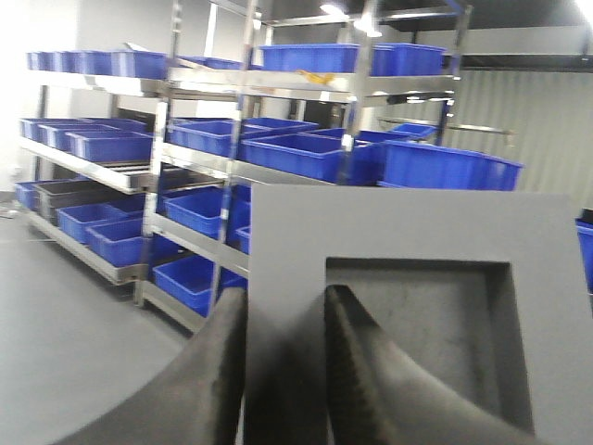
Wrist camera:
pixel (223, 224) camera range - 219.3 cm.
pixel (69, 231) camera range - 314.1 cm.
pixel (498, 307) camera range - 12.9 cm.
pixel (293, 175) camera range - 182.4 cm.
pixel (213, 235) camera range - 227.0 cm.
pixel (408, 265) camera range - 13.1 cm.
